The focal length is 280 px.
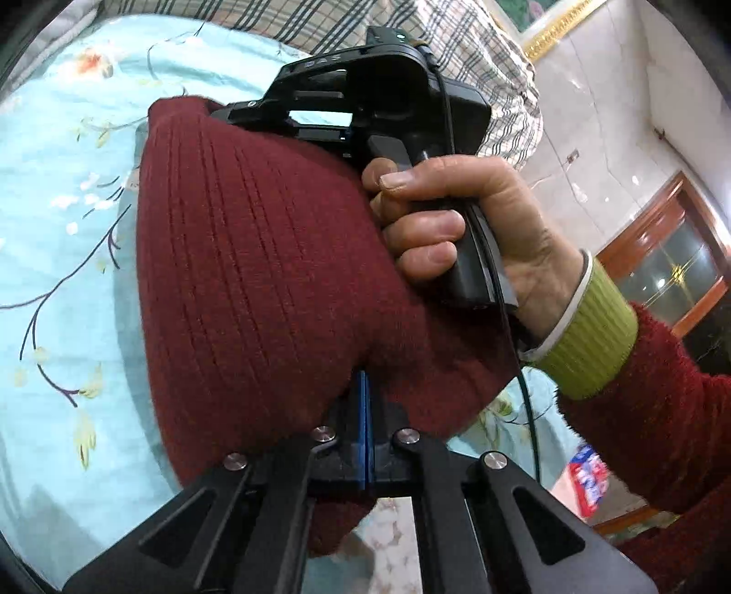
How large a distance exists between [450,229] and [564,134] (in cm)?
161.6

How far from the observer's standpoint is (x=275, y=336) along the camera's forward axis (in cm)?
8.2

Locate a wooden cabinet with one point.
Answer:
(676, 261)

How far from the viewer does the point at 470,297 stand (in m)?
0.12

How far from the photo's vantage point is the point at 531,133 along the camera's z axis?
2.340ft

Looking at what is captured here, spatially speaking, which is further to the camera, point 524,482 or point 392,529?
point 392,529

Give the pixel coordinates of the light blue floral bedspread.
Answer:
(60,238)

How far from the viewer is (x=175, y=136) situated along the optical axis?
0.269ft

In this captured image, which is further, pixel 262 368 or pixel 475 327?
pixel 475 327

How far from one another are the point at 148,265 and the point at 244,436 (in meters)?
0.06

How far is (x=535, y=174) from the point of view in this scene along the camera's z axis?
3.903 feet

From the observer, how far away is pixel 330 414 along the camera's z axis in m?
0.09

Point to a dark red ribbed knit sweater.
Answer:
[256,274]

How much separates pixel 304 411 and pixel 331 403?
0.01 m

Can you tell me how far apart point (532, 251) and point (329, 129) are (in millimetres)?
157

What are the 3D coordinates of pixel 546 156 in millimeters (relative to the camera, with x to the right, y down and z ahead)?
(994, -804, 1098)

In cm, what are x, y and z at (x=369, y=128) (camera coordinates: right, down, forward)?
(0.6, -10.6, 14.4)

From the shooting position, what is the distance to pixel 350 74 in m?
0.12

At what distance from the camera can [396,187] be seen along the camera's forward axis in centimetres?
12.3
